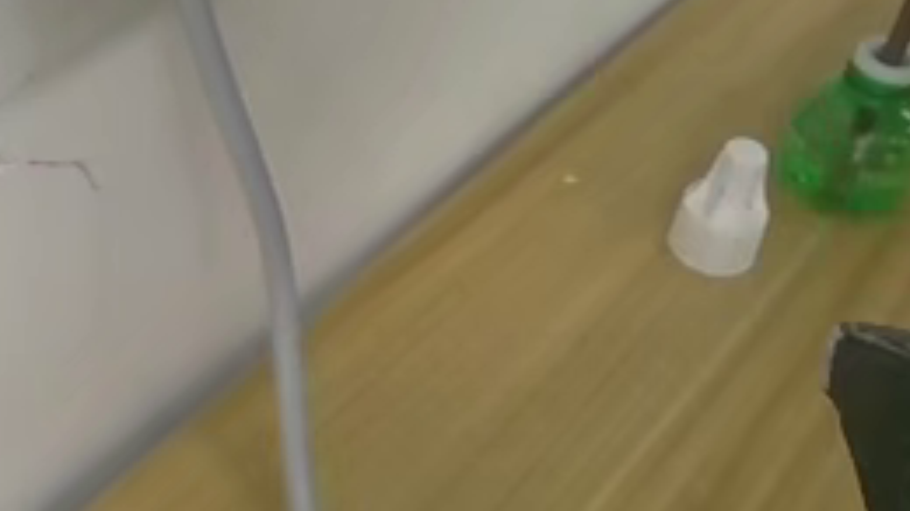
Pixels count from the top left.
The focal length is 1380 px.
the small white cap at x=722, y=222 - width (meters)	0.025
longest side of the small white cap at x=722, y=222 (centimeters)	4.3
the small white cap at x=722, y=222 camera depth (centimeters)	40.7
